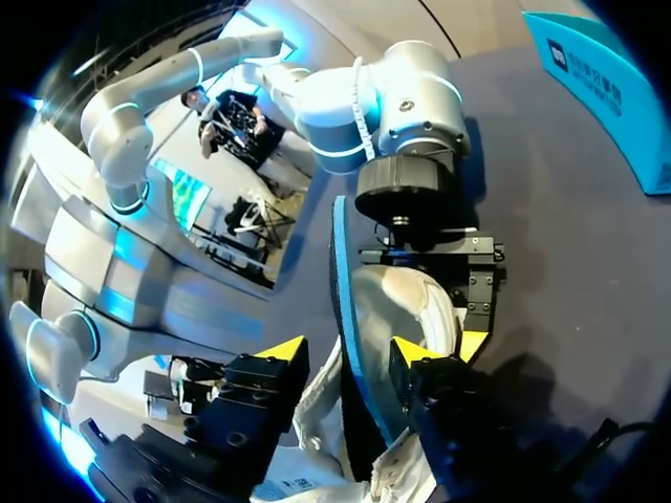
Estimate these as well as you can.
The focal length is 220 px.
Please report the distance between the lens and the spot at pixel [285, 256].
Somewhere near 46.4 cm.
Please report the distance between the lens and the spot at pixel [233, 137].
Somewhere near 125.4 cm.
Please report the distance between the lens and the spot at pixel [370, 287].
Somewhere near 12.9 cm.
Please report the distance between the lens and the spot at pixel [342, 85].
Somewhere near 19.2 cm.
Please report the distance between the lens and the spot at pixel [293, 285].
Somewhere near 39.7 cm.
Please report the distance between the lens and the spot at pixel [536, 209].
Somewhere near 16.7 cm.
